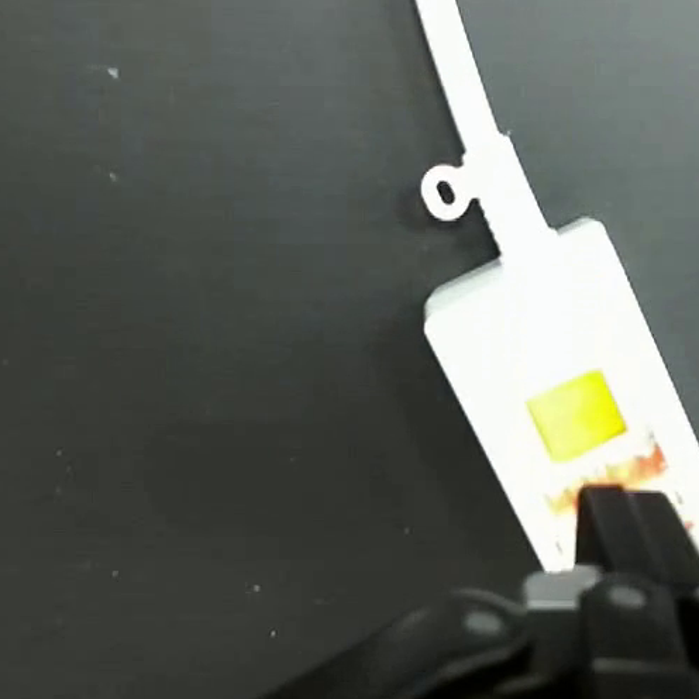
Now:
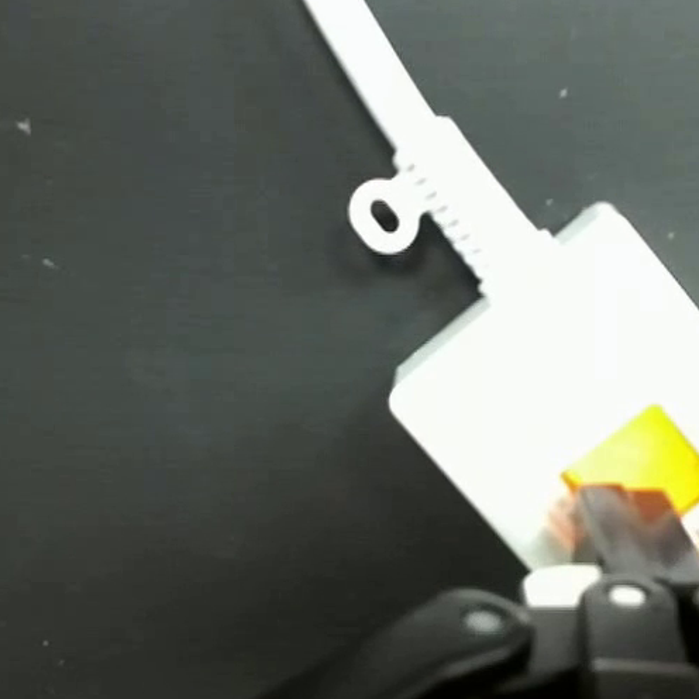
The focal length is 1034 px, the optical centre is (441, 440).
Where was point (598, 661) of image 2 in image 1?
on the gripper
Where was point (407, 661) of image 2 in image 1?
on the gripper
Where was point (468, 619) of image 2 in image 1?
on the gripper
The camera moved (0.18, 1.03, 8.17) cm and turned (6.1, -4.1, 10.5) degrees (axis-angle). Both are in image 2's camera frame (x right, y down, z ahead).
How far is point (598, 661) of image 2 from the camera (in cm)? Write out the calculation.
Match in image 1: it moves with the camera, so can't triangulate
Depth by eye ≈ 10.8 cm
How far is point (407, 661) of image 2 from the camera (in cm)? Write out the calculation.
Match in image 1: it moves with the camera, so can't triangulate
Depth by eye ≈ 11.2 cm
